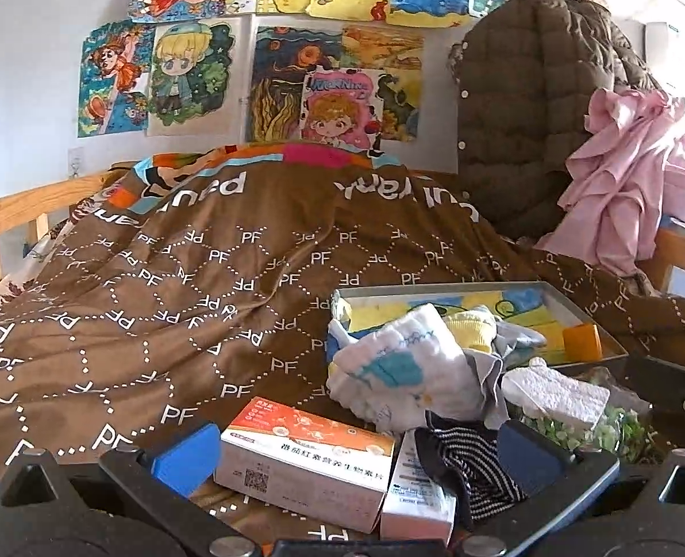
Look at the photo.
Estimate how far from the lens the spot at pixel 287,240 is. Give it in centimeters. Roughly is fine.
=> 74 cm
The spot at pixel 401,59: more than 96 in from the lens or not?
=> no
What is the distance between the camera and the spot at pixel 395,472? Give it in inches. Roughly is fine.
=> 12 in
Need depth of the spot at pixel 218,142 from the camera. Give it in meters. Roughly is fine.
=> 1.22 m
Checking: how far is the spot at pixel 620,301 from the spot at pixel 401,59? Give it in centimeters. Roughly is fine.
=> 104 cm
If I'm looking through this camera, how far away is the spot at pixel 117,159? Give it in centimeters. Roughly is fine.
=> 118 cm
